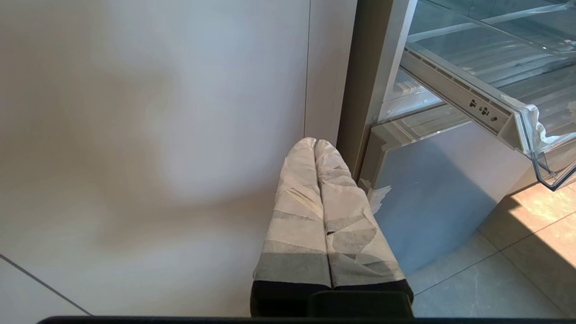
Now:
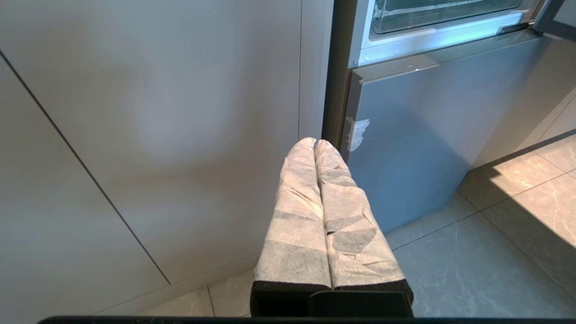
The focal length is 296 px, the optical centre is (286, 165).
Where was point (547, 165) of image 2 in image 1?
[570, 193]
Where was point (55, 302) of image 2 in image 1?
out of view
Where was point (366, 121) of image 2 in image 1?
[387, 188]
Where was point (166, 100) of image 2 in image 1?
[128, 185]
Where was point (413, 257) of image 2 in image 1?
[429, 308]
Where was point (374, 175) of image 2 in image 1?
[391, 234]
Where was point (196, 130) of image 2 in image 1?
[172, 212]
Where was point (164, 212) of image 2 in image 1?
[138, 297]
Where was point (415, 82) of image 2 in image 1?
[447, 140]
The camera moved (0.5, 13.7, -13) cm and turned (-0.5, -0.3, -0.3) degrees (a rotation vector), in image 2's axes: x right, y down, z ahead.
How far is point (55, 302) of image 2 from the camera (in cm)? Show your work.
Same point in image 1: out of view, so can't triangulate
Depth ≈ 74.7 cm
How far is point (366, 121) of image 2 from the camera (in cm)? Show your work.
Same point in image 1: (387, 188)
Lens distortion: small
Corrected for the turn = (387, 188) rotated by (0.5, 0.3, 0.3) degrees = (389, 186)
Parallax in y = 186 − 121 = 65 px
Pixels from centre = 186 − 165 = 21 px
Depth = (focal length × move down − pixels from centre × move ahead) / parallax = (296 × 13.7 − 21 × (-13)) / 65 = (4055.2 − (-273)) / 65 = 4328.2 / 65 = 66.6 cm
